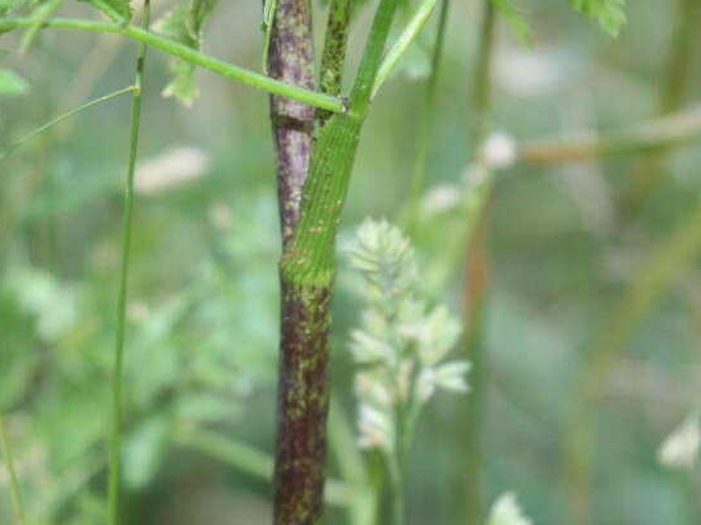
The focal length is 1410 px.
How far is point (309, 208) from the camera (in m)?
0.323
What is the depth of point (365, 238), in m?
0.356
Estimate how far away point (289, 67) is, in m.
0.330
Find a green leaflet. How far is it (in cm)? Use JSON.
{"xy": [203, 8], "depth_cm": 34.5}
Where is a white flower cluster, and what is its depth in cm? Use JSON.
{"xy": [397, 336], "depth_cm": 38.4}
